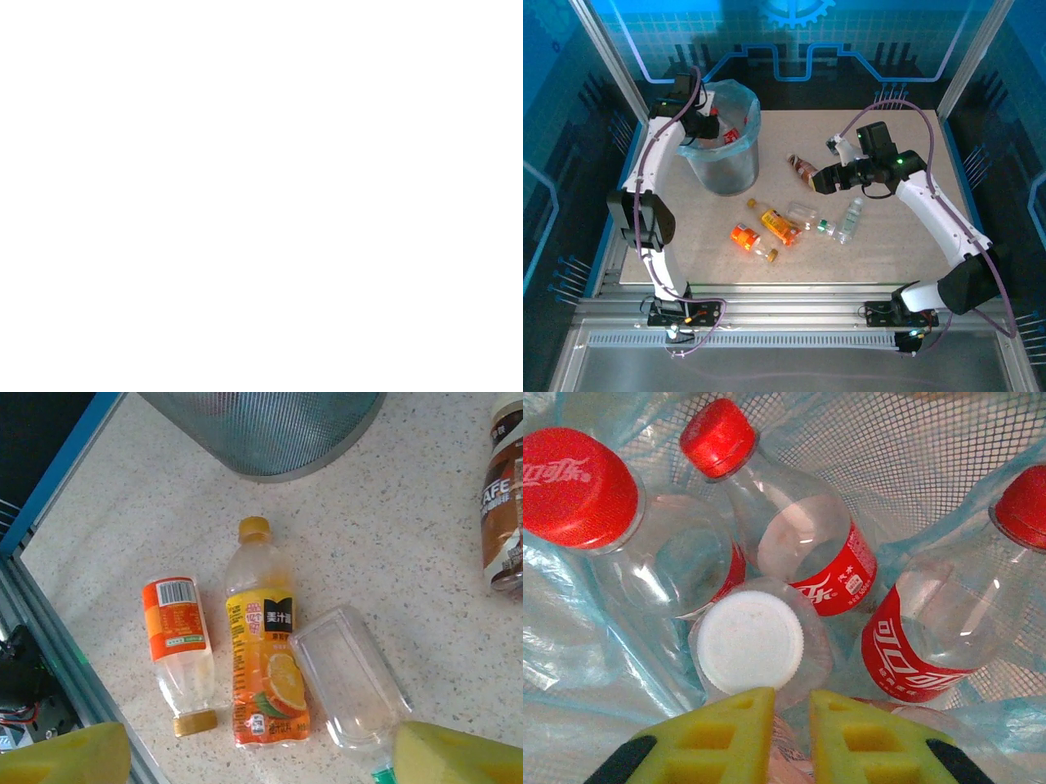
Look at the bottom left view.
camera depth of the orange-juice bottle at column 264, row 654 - 11.9 inches.
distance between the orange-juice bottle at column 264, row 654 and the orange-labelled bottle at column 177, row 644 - 3.6 inches.
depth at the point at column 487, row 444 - 12.8 inches.
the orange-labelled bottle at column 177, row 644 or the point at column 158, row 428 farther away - The point at column 158, row 428.
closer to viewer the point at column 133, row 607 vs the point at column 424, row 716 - The point at column 424, row 716.
